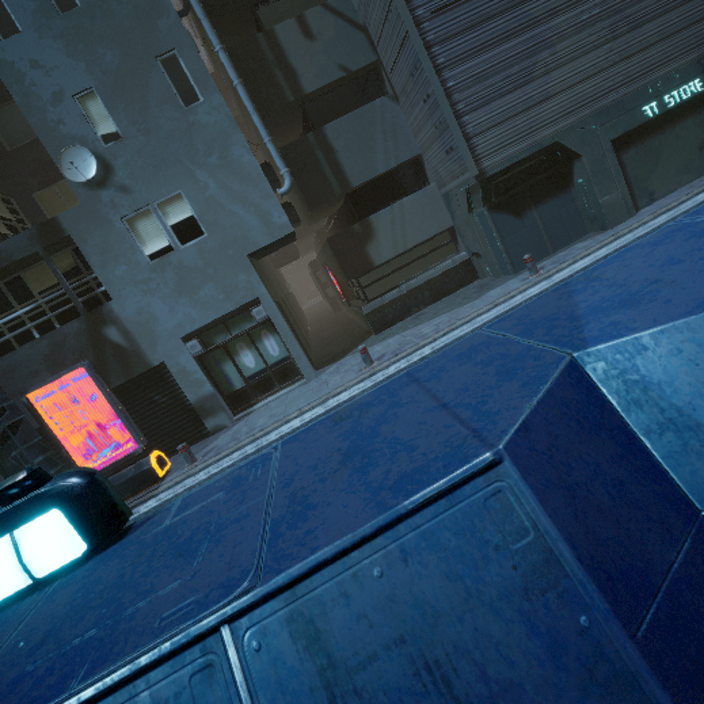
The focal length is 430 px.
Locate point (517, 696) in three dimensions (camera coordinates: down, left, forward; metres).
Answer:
(0.85, -0.41, 1.06)

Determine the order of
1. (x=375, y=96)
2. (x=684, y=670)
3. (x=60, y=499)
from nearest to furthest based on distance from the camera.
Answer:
(x=684, y=670) → (x=60, y=499) → (x=375, y=96)

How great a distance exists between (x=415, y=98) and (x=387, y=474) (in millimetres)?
13168

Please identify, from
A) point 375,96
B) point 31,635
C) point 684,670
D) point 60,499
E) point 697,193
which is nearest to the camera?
point 684,670

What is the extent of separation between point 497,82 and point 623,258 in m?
10.8

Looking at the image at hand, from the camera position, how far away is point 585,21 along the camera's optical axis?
35.0 ft

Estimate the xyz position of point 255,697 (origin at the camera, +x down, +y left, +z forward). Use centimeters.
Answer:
(91, 25, 118)

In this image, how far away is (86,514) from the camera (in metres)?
2.22

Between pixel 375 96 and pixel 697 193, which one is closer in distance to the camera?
pixel 697 193

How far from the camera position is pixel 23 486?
2.19 m

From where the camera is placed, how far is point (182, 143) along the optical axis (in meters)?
11.6

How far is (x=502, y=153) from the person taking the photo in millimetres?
11010

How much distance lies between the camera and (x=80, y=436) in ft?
41.5

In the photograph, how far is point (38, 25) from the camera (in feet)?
35.7

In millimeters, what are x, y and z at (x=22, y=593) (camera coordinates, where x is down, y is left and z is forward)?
(1172, 1592, 2250)

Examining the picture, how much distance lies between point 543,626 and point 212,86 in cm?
1350

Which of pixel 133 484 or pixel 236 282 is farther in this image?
pixel 236 282

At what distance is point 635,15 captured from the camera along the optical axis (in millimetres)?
10782

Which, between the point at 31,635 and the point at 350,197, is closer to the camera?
the point at 31,635

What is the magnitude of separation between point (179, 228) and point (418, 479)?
12337mm

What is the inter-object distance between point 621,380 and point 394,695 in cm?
121

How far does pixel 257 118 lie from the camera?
11.8 m

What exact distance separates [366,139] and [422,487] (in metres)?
14.1
